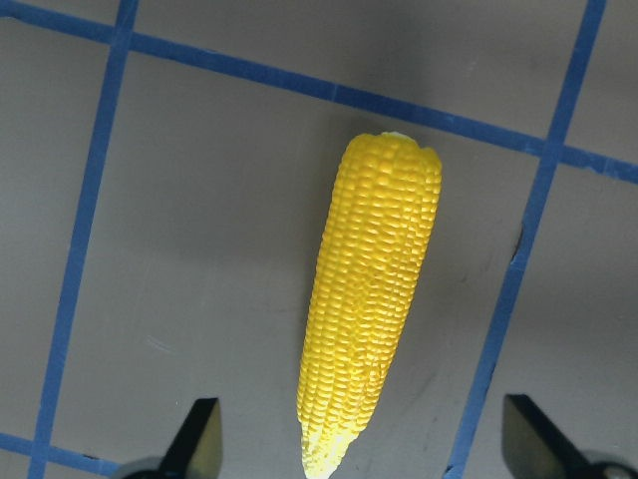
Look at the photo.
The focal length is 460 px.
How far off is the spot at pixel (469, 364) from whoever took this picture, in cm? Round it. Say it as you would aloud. twenty-six centimetres
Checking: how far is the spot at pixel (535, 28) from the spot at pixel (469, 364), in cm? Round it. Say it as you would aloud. eighteen centimetres
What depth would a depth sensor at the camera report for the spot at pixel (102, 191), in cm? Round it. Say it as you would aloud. twenty-five centimetres
